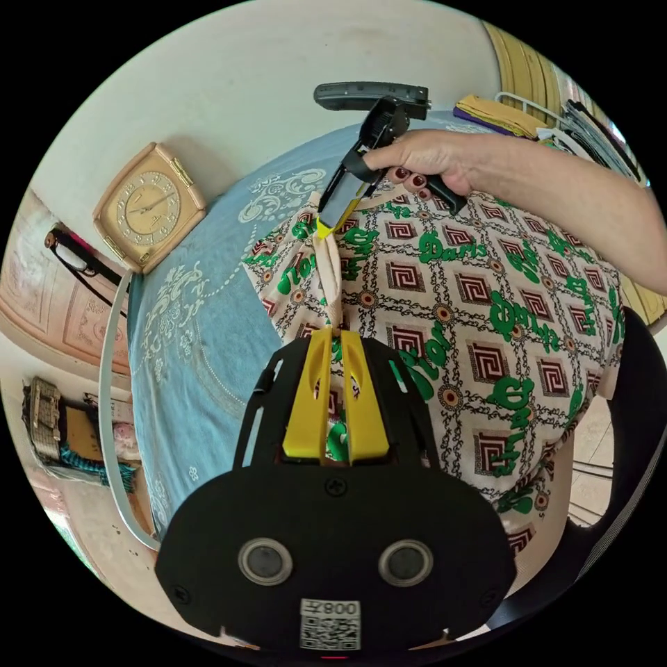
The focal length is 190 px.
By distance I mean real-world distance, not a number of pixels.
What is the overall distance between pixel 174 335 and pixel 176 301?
0.101 metres

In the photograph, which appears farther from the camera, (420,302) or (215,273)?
(215,273)

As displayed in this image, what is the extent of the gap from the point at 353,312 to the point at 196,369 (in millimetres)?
283

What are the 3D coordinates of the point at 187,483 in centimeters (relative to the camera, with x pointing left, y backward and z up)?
(25.1, -21.4, -24.6)

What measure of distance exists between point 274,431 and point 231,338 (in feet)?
0.865

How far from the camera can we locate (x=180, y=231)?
1.613 feet

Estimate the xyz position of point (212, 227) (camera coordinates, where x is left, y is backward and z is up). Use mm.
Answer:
(366, -454, 331)

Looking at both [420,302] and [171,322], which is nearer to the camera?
[420,302]

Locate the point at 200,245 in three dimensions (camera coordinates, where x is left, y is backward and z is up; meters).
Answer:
(0.387, -0.437, 0.266)

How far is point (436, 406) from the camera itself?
0.171m

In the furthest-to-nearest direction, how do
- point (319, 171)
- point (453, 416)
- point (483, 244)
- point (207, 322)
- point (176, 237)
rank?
1. point (176, 237)
2. point (319, 171)
3. point (207, 322)
4. point (483, 244)
5. point (453, 416)

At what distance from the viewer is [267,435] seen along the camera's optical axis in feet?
0.211

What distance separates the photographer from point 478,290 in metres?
0.199

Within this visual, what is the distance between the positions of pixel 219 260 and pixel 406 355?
42.7cm

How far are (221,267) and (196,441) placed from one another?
342mm

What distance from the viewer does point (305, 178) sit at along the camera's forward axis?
1.311 ft

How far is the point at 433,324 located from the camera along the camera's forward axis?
20.2 cm

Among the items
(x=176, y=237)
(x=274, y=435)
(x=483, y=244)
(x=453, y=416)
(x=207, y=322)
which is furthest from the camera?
(x=176, y=237)

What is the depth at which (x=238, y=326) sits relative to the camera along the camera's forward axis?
286 millimetres

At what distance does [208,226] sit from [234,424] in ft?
1.901

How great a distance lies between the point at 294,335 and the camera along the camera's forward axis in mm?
246

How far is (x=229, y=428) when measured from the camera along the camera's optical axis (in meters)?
0.230

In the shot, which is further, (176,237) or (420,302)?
(176,237)
